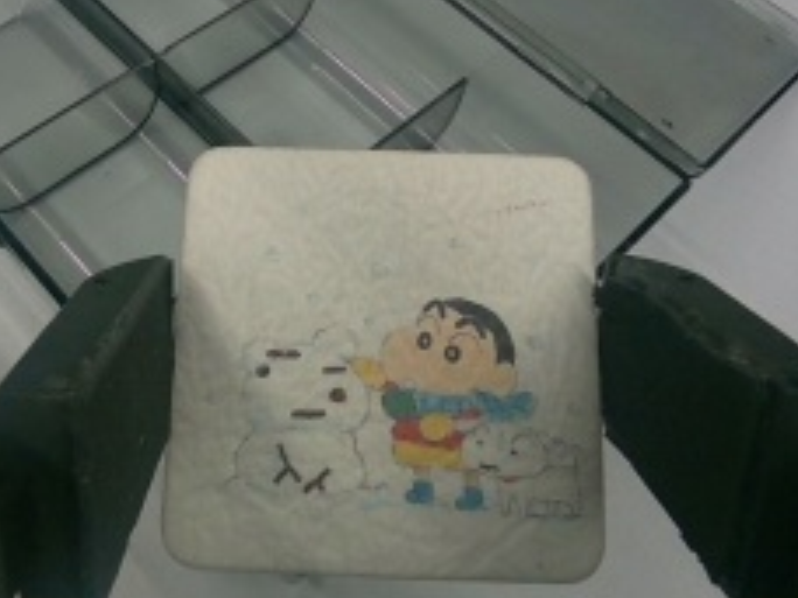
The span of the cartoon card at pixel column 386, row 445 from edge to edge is 52 mm.
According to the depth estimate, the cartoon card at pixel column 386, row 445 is 92 mm from the camera.
